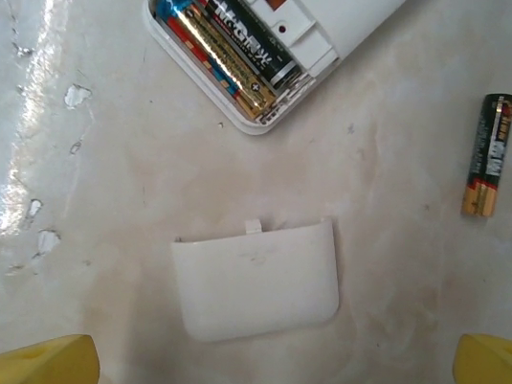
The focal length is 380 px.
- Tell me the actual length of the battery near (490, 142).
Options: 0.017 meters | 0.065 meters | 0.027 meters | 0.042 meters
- 0.042 meters
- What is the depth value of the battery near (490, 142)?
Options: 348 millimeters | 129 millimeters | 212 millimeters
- 129 millimeters
